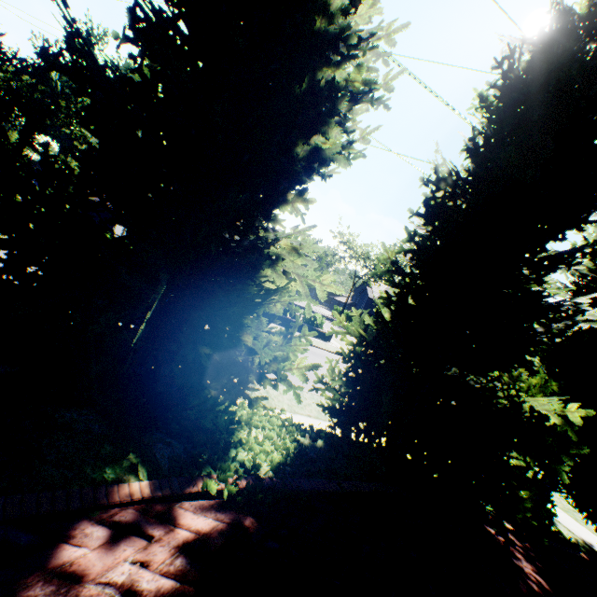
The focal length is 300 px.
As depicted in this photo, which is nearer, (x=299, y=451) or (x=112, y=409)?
(x=112, y=409)

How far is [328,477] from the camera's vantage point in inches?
165

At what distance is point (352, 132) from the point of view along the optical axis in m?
5.02

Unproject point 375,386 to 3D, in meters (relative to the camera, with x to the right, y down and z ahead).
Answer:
(1.40, 1.61, 5.44)

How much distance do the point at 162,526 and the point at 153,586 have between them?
0.43 meters

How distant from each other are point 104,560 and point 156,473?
0.91 m

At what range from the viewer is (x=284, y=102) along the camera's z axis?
3688mm

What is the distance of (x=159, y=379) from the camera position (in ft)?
12.5

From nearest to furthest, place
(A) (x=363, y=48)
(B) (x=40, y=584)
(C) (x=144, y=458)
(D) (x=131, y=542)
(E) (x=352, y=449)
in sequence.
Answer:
(B) (x=40, y=584)
(D) (x=131, y=542)
(C) (x=144, y=458)
(A) (x=363, y=48)
(E) (x=352, y=449)

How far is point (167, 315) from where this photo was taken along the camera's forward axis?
3229 millimetres

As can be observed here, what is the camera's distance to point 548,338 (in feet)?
18.1

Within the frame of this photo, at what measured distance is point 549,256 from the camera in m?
5.23

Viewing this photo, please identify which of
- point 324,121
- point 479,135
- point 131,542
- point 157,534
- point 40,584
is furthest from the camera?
point 479,135

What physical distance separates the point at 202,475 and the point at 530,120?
25.0 ft

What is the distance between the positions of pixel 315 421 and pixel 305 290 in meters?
6.09

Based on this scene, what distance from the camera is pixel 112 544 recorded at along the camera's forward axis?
2.03 metres

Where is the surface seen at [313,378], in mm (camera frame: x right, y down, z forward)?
(694, 3599, 13469)

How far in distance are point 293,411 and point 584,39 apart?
35.1 ft

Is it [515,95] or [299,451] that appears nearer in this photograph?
[299,451]

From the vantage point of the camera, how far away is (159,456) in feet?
9.85

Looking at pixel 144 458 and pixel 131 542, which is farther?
pixel 144 458

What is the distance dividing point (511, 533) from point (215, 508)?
21.8 feet

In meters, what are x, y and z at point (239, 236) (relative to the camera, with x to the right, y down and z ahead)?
(-0.88, -0.93, 4.46)
